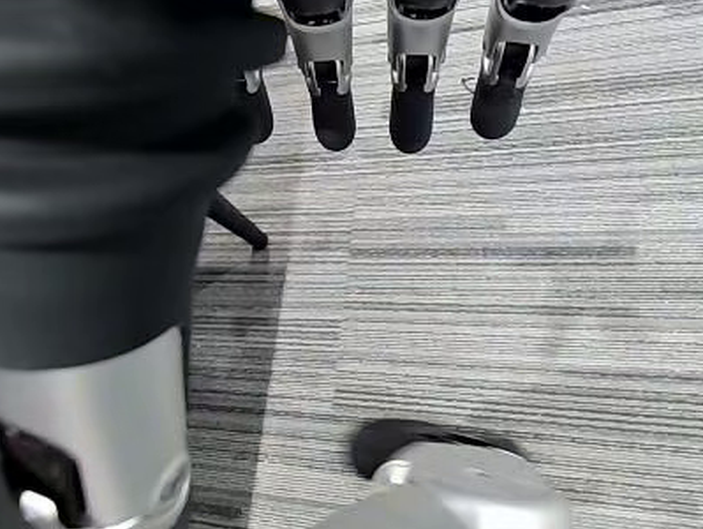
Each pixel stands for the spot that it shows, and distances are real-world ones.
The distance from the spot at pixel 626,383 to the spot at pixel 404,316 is 25 centimeters.
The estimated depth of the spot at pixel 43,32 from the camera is 5 centimeters.
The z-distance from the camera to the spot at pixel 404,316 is 67 centimeters.
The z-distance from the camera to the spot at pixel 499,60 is 15 centimeters.
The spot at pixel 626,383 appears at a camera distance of 57 centimeters.
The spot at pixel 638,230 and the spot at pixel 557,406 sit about 22 centimeters from each other.
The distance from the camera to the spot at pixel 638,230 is 61 centimeters.
